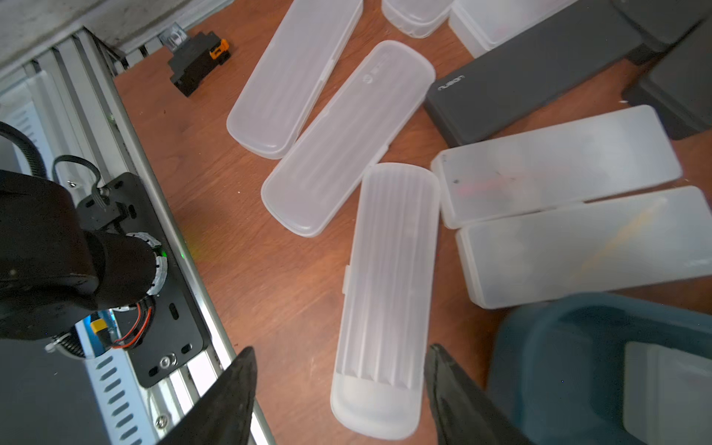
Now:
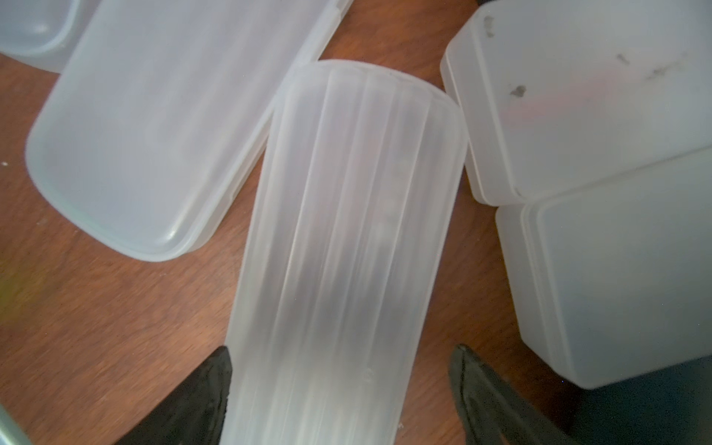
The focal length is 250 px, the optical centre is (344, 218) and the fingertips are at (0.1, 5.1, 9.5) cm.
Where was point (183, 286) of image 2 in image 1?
[306, 252]
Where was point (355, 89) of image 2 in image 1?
[393, 172]
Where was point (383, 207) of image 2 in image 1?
[409, 219]
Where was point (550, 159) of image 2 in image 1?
[471, 209]
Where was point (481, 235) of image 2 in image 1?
[449, 244]
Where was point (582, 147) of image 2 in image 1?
[484, 205]
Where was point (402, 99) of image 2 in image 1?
[412, 174]
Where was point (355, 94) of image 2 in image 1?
[392, 174]
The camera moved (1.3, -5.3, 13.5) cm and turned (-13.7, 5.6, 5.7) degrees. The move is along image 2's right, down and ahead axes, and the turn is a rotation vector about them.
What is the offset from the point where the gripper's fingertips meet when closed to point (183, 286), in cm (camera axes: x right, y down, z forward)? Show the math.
In image 1: (306, 252)
Lens distortion: small
With the camera's turn undone = (306, 252) rotated by (13.7, -5.6, -5.7) degrees = (281, 197)
Disparity in x = 281 - 183 = 98 px
Pixels from centre = 281 - 344 = -63 px
Depth = (focal length · move right - pixels from centre · move ahead) / disparity = (250 · 1.3 - (-63) · 13.5) / 98 = (325 - (-850.5)) / 98 = 1175.5 / 98 = 12.0 cm
Right of the camera ≈ -7.7 cm
Down from the camera ≈ 3.0 cm
Offset = (right, down, depth) - fingertips = (-7.7, 3.0, 12.0) - (0.1, 5.1, 9.5) = (-7.8, -2.1, 2.5) cm
Would closing now pinch that exact spot? no
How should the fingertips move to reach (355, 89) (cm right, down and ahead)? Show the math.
In image 1: (393, 172)
Lens distortion: small, but non-square pixels can throw off triangulation
Estimated depth ≈ 9.9 cm
Right of the camera ≈ 0.5 cm
Down from the camera ≈ -4.8 cm
Offset = (right, down, depth) - fingertips = (0.5, -4.8, 9.9) - (0.1, 5.1, 9.5) = (0.4, -9.9, 0.4) cm
Would closing now pinch that exact spot? no
